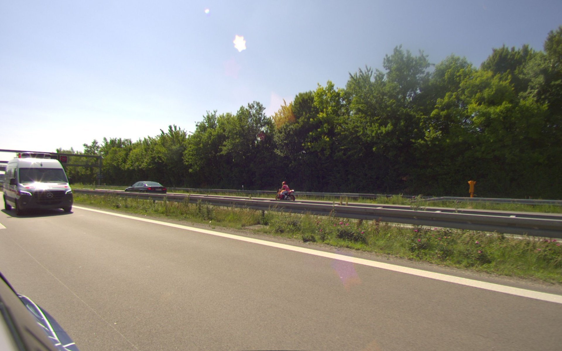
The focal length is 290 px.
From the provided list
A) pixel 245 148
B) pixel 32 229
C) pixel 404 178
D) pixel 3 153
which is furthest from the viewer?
pixel 3 153

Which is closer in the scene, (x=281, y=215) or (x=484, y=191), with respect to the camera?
(x=281, y=215)

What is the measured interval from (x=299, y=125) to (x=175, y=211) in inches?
970

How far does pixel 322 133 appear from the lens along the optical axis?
33570mm

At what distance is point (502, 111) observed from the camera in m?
22.0

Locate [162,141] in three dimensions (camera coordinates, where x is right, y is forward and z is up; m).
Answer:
(-21.63, 55.31, 6.08)

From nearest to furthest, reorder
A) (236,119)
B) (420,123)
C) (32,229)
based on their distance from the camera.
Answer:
(32,229), (420,123), (236,119)

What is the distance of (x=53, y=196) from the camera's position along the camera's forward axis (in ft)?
49.8

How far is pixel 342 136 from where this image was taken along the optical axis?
31.2 meters

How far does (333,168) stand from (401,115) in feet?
30.6

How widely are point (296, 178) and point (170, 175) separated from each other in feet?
97.2

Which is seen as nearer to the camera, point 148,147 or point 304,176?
point 304,176

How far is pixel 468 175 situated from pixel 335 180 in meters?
13.3

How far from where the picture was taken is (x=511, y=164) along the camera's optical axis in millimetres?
23192

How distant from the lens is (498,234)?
5.90 metres

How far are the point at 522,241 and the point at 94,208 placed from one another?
17.7 meters

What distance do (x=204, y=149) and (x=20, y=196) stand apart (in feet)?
114

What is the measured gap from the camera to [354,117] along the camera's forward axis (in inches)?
1188

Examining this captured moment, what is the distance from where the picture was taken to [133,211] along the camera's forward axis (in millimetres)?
13651

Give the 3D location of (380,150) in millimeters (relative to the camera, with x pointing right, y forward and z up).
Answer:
(9829, 27764, 2210)

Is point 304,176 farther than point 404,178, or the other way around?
point 304,176

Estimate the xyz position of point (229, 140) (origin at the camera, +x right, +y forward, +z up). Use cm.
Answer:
(-655, 4105, 468)

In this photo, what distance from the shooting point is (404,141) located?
29.6m
